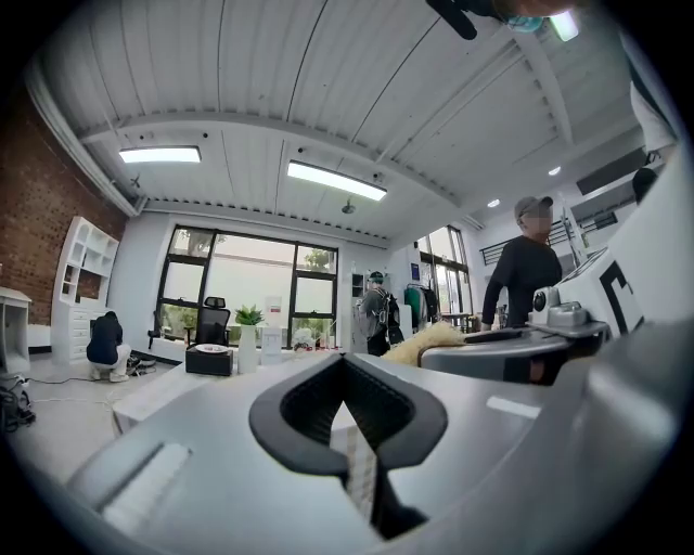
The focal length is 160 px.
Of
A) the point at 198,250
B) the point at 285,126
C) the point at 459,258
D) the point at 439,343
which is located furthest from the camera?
the point at 459,258

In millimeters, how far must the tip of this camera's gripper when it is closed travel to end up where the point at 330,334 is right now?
3357

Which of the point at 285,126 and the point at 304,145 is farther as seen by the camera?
the point at 304,145

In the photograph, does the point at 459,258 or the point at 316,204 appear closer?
the point at 316,204

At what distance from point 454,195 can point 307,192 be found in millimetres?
2409

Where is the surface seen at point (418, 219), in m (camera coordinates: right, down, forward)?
(1.529, -1.102, 3.039)

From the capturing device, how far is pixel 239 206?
2.641 metres

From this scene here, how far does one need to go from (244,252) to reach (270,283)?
83.6cm

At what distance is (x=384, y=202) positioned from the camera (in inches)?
102.31

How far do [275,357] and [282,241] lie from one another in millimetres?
2277

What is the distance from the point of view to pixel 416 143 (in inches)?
58.56

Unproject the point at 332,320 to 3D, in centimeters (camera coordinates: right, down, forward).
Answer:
(-20.8, 98.1, 336.9)

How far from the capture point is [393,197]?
8.127ft

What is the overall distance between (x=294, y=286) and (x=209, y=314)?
1605 mm

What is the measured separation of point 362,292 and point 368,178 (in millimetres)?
1903

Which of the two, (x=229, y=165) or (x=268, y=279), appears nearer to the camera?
(x=229, y=165)

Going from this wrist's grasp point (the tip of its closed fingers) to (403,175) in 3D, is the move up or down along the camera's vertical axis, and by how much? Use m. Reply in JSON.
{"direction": "up", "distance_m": 1.276}

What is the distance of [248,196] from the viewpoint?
2407 mm

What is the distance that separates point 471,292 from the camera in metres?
5.862

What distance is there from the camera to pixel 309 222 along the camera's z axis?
3221 millimetres

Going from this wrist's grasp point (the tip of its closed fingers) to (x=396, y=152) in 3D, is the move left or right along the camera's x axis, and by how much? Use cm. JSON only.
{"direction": "right", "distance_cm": 64.2}

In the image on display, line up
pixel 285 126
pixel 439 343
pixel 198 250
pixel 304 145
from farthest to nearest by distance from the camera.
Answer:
pixel 198 250 → pixel 304 145 → pixel 285 126 → pixel 439 343

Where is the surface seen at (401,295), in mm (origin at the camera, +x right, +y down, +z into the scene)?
(1319, 476, 3484)

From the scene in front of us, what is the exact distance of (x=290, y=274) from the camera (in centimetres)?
324.8

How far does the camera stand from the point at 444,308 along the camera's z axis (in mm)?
4930

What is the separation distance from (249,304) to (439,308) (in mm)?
5357

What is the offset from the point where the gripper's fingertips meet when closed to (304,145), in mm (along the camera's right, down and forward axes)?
(-447, -1542, 1477)
